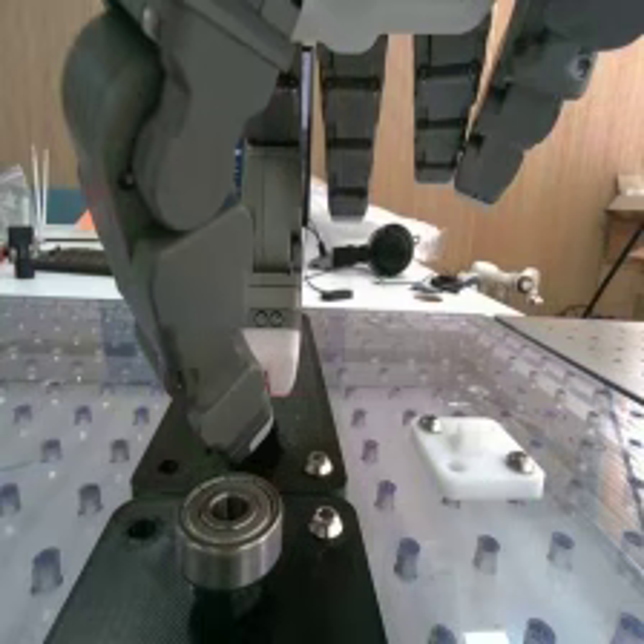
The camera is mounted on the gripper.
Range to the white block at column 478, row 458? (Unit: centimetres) 14.6
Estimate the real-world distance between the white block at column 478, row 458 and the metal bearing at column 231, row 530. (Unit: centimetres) 10.0
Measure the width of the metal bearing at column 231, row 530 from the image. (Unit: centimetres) 2.1
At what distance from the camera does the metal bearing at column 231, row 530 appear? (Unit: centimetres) 8.1
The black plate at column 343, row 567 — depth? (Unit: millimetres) 98
